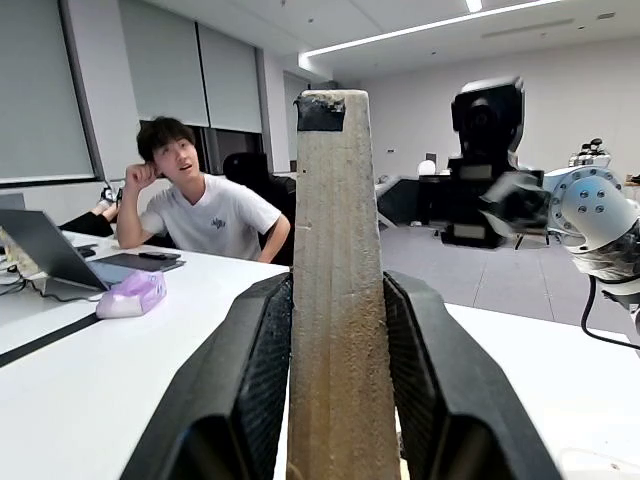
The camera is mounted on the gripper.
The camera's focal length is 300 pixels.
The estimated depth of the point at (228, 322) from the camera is 7.0 cm.
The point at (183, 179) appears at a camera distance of 105.3 cm.
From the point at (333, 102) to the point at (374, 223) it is 5.6 cm.
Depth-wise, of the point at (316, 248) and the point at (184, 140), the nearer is the point at (316, 248).
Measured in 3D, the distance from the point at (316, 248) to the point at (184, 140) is 111.1 cm.
